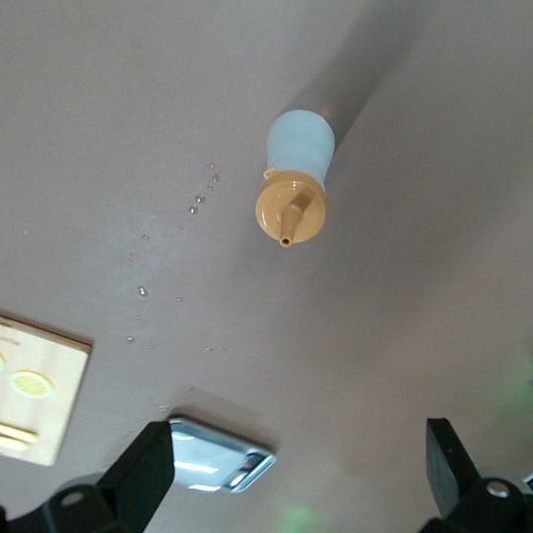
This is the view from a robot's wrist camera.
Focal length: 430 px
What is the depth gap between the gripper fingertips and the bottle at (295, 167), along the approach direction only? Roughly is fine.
about 18 cm
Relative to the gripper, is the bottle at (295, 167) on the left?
yes
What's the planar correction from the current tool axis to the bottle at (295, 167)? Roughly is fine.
left 1 cm, up 12 cm
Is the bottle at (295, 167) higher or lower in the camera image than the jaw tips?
higher
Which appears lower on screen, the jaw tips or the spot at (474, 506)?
the spot at (474, 506)
